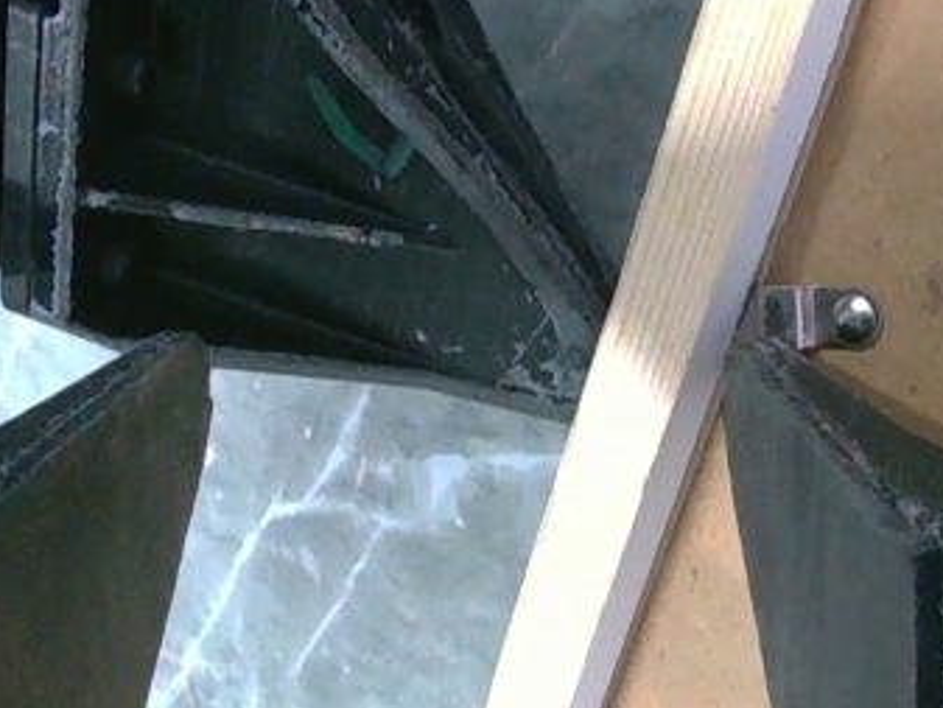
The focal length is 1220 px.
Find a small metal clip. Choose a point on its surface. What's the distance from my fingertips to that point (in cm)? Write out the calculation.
Where the fingertips would meet: at (467, 363), depth ~ 14.9 cm
Small metal clip: at (835, 314), depth ~ 14.3 cm
Forward = object depth - fingertip depth = 14.3 - 14.9 = -0.6 cm
Right of the fingertips ~ 4.4 cm
Down from the fingertips ~ -0.6 cm
Distance = sqrt(forward**2 + right**2 + down**2) = sqrt((-0.6)**2 + 4.4**2 + (-0.6)**2) = 4.5 cm
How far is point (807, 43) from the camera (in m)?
0.137
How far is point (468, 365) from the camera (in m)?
0.173
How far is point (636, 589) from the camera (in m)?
0.169
